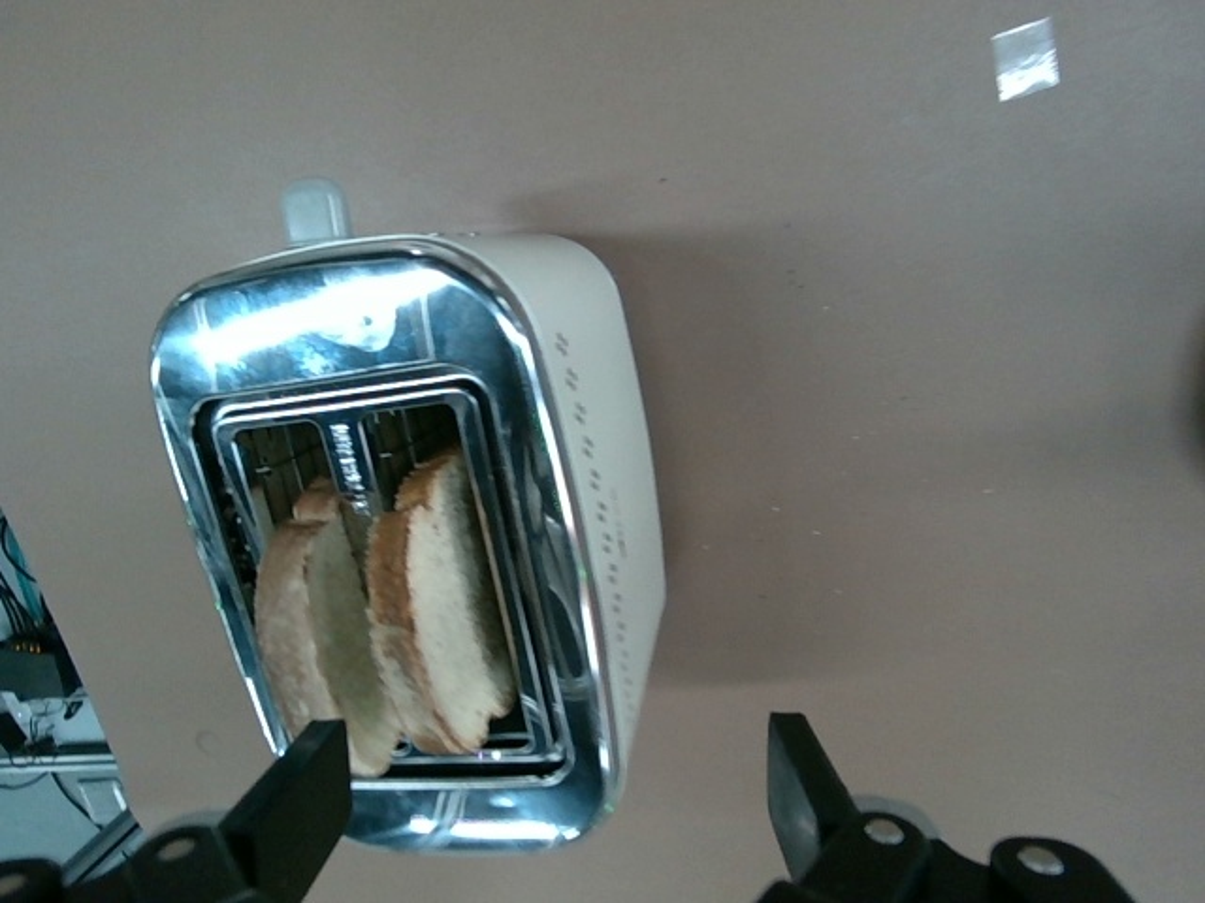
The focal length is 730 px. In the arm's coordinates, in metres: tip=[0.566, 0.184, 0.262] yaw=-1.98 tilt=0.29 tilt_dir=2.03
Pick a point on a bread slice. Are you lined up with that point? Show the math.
Bread slice: pixel (441, 649)
Where the gripper would land: (679, 423)
Error right in the picture ≈ -0.058 m
Error up in the picture ≈ -0.023 m
Picture right, in the arm's axes = (cos(yaw), sin(yaw)) = (cos(-1.98), sin(-1.98)) = (-0.398, -0.917)
Picture up, in the arm's axes = (-sin(yaw), cos(yaw)) = (0.917, -0.398)
Move = error right × picture right + error up × picture up = -0.058 × (-0.398, -0.917) + (-0.023) × (0.917, -0.398) = (0.002, 0.062) m
New position = tip + move = (0.566, 0.184) + (0.002, 0.062) = (0.568, 0.246) m
Distance to move = √(0.002² + 0.062²) = 0.062 m
Lined up (within 0.02 m)? 0.062 ≥ 0.02, so no
